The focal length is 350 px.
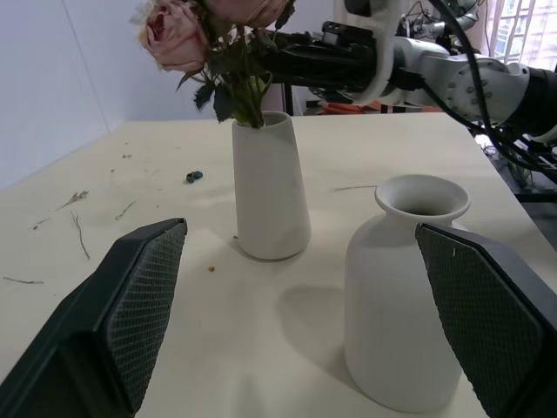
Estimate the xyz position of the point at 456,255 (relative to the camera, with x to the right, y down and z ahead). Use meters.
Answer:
(0.043, 0.011, 0.082)

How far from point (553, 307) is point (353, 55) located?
0.245 metres

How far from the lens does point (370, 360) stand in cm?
20.6

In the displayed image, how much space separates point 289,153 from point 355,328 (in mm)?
162

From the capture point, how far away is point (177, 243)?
0.318ft

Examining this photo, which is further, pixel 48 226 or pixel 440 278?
pixel 48 226

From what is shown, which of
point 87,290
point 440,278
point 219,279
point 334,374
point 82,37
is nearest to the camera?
point 87,290

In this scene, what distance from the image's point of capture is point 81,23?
2.317ft

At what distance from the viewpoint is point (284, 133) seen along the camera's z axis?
0.968ft

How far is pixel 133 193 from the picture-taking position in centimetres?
52.3

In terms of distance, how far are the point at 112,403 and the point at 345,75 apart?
0.843 ft

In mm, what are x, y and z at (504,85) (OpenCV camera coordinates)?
(197, -108, 295)

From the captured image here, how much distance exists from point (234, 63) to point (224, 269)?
0.198m

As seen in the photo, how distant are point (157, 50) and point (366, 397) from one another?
0.274 metres

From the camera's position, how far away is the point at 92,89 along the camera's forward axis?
745 mm

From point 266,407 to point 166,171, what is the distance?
447mm

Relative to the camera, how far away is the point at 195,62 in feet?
0.818

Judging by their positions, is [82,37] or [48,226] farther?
[82,37]

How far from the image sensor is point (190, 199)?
488 mm

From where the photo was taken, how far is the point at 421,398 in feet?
0.670

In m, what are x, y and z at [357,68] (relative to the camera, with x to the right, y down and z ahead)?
(0.061, -0.108, 0.260)

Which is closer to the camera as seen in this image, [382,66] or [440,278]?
[440,278]

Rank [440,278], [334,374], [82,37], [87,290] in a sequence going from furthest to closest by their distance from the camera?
[82,37], [334,374], [440,278], [87,290]
